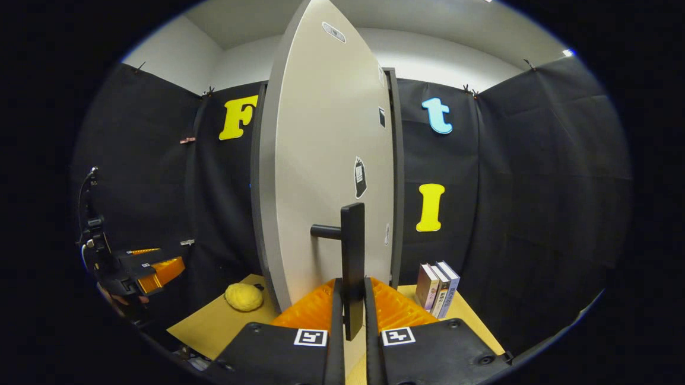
### Find the depth of point (422, 221).
A. 634 millimetres
B. 921 millimetres
B

### Estimate the camera's range to point (218, 236).
A. 920 millimetres
B. 1668 millimetres
C. 507 millimetres
A

### please estimate depth for point (417, 134)
A. 547 millimetres
B. 902 millimetres
B

### nearer the camera? point (243, 260) or point (505, 190)
A. point (243, 260)
B. point (505, 190)
B

### From the camera's point of view, is point (419, 115) more than 2000 millimetres away?
A. No
B. Yes
A

### what depth is point (464, 295) at
A. 2387 millimetres
B. 1682 millimetres
C. 1185 millimetres
D. 835 millimetres
D

### In the actual world, point (218, 236) is how far from point (505, 190)?
A. 1586 millimetres
B. 1001 millimetres
C. 2513 millimetres
D. 3981 millimetres
A

